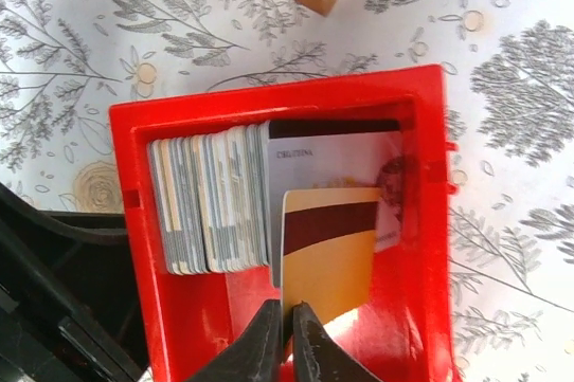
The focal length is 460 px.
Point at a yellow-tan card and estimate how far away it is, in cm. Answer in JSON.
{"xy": [329, 215], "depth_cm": 16.4}
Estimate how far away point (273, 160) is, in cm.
16.1
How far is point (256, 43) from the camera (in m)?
0.228
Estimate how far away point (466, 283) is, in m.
0.238
